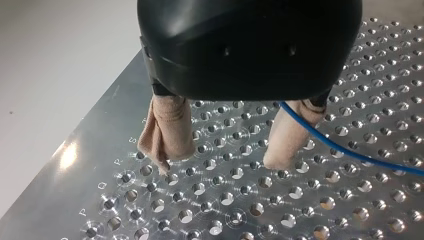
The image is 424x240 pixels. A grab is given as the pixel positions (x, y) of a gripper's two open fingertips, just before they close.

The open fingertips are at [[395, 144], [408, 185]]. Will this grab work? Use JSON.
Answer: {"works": false, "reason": "slips"}

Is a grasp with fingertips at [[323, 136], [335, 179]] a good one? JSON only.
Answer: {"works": true}

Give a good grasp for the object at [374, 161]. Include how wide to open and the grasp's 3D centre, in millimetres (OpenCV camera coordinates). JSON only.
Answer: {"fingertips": [[308, 129], [356, 176]], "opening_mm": 43, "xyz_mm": [74, 14, 196]}

